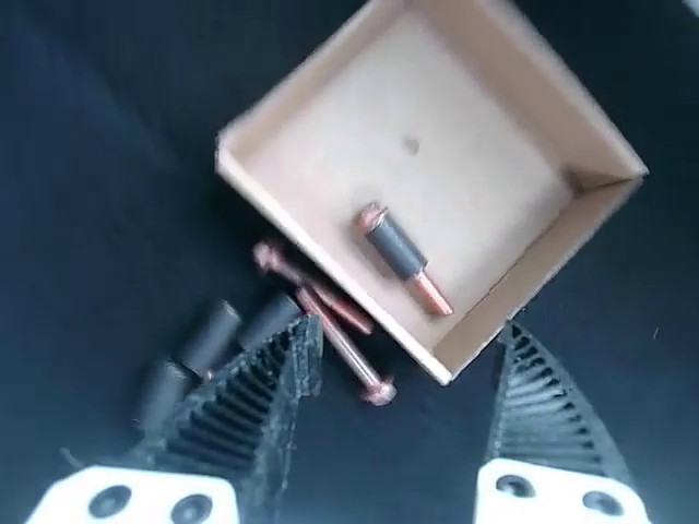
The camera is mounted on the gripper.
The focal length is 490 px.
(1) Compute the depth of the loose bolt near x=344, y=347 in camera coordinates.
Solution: 0.267 m.
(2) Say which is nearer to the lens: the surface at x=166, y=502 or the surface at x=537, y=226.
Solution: The surface at x=166, y=502.
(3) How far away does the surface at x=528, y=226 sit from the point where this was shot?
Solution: 0.287 m.
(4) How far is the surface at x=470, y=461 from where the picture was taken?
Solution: 0.287 m.
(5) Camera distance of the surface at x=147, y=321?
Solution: 0.259 m.
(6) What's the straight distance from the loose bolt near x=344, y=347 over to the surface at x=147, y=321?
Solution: 0.104 m.
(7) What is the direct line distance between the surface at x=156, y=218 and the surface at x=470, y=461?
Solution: 0.221 m.
